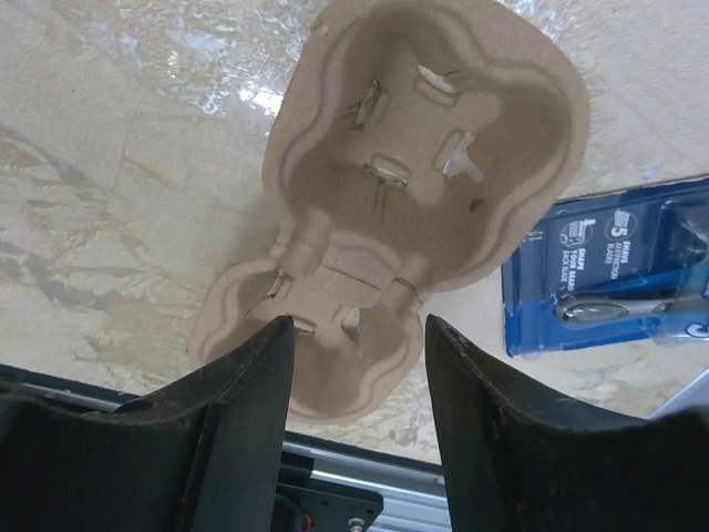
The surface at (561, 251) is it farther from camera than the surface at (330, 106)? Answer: yes
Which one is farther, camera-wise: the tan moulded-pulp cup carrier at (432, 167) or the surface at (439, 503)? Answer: the surface at (439, 503)
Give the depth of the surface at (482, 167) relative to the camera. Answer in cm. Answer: 18.2 centimetres
